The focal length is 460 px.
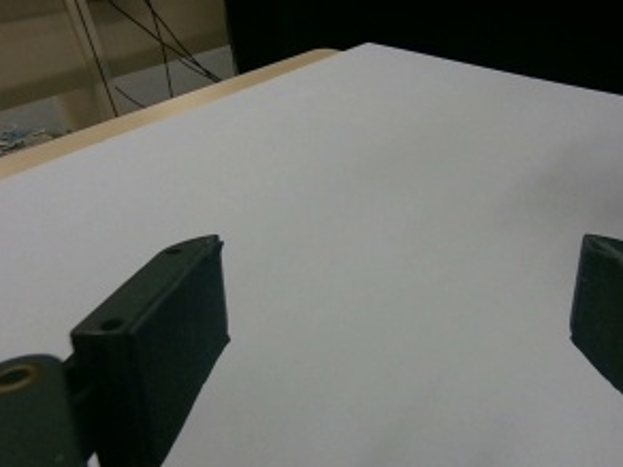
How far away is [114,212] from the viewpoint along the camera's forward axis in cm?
36.3

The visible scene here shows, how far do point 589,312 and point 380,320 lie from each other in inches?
6.70

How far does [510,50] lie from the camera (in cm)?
88.2

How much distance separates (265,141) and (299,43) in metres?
1.126

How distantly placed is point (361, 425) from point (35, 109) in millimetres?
2279

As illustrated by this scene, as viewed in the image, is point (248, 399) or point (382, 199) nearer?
point (248, 399)

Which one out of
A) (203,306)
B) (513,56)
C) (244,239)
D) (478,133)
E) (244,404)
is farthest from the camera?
(513,56)

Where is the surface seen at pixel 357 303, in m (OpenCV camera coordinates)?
(0.027, 0.041, 0.266)

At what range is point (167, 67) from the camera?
1.758m

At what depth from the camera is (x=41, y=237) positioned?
344 millimetres

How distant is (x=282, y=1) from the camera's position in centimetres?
140.3

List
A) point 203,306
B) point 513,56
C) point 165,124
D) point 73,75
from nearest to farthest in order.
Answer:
point 203,306 → point 165,124 → point 513,56 → point 73,75

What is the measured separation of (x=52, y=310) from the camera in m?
0.285

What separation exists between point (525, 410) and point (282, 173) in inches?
10.15

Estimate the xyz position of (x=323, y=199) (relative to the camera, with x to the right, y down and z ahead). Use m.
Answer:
(0.010, -0.026, 0.354)

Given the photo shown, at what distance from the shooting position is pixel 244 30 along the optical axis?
1488mm

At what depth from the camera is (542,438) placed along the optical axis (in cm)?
19.2

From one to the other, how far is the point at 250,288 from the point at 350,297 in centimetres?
6.1

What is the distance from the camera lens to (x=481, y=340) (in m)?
0.237

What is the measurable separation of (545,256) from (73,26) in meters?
1.658

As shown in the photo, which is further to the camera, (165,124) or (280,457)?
(165,124)

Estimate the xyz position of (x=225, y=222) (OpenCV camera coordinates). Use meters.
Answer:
(-0.061, -0.008, 0.340)
